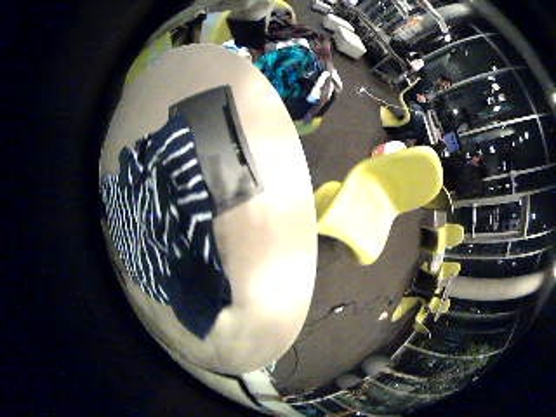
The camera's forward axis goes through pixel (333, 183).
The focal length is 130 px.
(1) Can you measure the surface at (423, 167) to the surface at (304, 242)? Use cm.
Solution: About 65.3 cm, straight-line.
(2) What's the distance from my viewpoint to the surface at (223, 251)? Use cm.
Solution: About 14.1 cm.
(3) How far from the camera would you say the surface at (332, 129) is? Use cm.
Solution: Maybe 126.7 cm.
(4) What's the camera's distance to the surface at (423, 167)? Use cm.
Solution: 58.3 cm from the camera.
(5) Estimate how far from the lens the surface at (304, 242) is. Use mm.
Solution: About 217 mm.
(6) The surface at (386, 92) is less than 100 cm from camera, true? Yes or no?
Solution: No
